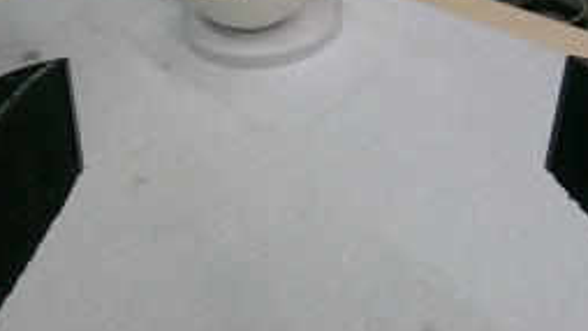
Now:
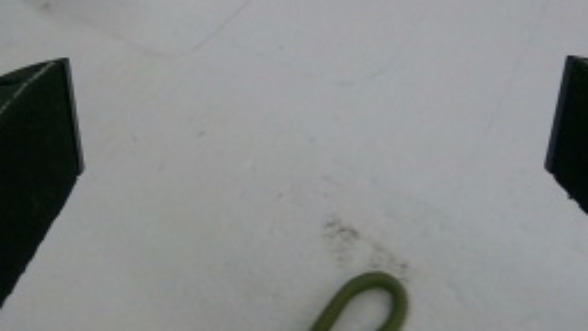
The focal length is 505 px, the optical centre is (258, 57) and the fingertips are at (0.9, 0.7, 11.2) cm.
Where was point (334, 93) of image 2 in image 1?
[434, 199]
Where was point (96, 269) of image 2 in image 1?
[199, 330]
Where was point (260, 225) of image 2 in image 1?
[356, 319]
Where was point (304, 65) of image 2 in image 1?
[406, 166]
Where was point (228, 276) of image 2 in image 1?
out of view
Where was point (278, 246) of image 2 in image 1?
out of view
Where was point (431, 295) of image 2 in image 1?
out of view
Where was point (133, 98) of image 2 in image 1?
[241, 168]
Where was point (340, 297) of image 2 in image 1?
out of view
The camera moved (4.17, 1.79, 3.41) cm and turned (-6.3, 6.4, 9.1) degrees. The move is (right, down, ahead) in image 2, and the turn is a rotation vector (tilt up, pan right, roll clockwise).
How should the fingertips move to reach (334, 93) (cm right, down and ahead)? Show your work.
Match in image 1: (434, 199)
Lens distortion: small
Without the rotation = (434, 199) rotated by (6.3, -6.4, -9.1) degrees = (385, 114)
Disparity in x = 385 − 334 = 51 px
Pixels from centre = 385 − 258 = 127 px
Depth = (focal length × move right − pixels from centre × move ahead) / disparity = (505 × 4.17 − 127 × 3.41) / 51 = (2105.85 − 433.07) / 51 = 1672.78 / 51 = 32.8 cm
Right of the camera = (x − centre x) × depth / focal length = (334 − 258) × 32.8 / 505 = 4.9 cm
Down from the camera = (y − centre y) × depth / focal length = (93 − 57) × 32.8 / 505 = 2.3 cm
From the fingertips = (right, down, depth) − fingertips = (4.9, 2.3, 32.8) − (0.9, 0.7, 11.2) = (4.0, 1.6, 21.6) cm
Between the fingers? no
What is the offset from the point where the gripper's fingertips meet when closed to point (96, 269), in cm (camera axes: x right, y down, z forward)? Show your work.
Match in image 1: (199, 330)
Lens distortion: small
Without the rotation = (199, 330) rotated by (6.3, -6.4, -9.1) degrees = (184, 275)
Disparity in x = 184 − 96 = 88 px
Pixels from centre = 184 − 258 = -74 px
Depth = (focal length × move right − pixels from centre × move ahead) / disparity = (505 × 4.17 − (-74) × 3.41) / 88 = (2105.85 − (-252.34)) / 88 = 2358.19 / 88 = 26.8 cm
Right of the camera ≈ -8.7 cm
Down from the camera ≈ 11.4 cm
From the fingertips = (right, down, depth) − fingertips = (-8.7, 11.4, 26.8) − (0.9, 0.7, 11.2) = (-9.6, 10.7, 15.6) cm
Between the fingers? no
